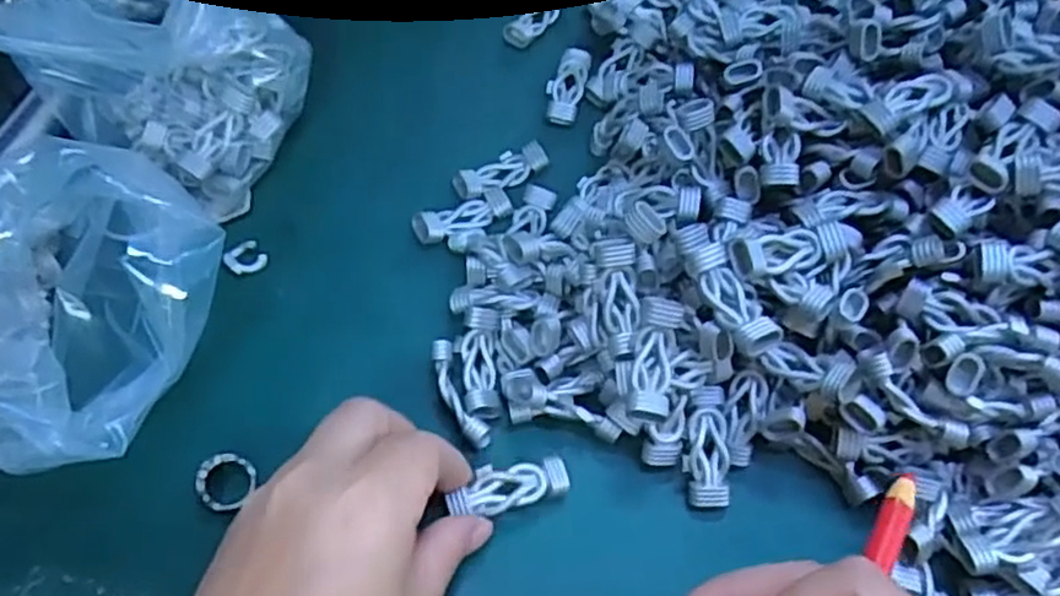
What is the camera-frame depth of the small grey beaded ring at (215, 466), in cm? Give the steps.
Opposite edges: (194, 482), (257, 482)
True size across the line of sight ≈ 2.3 cm
Apparent size = 257 - 194 = 63 px
Focal length ≈ 800 px
Distance = focal length * true size / apparent size = 800 * 2.3 / 63 = 29.2 cm
